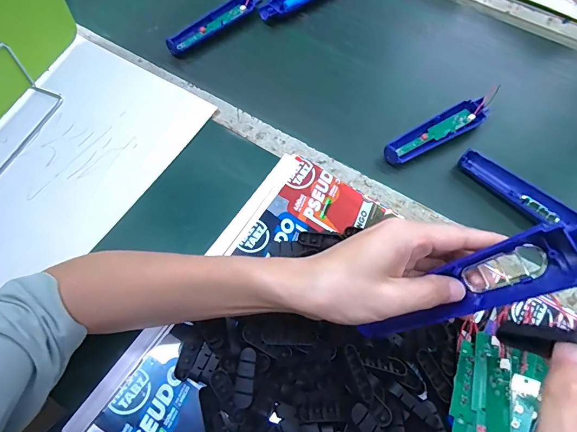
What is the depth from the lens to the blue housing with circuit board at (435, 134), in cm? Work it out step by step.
Edge pixels: (384, 158), (485, 105)
True size parallel to the image plane: about 15.3 cm
Size in pixels = sqrt((485 - 384)^2 + (158 - 105)^2) = 114 px
Focal length: about 370 px
Depth = focal length * true size / size in pixels = 370 * 15.3 / 114 = 49.7 cm
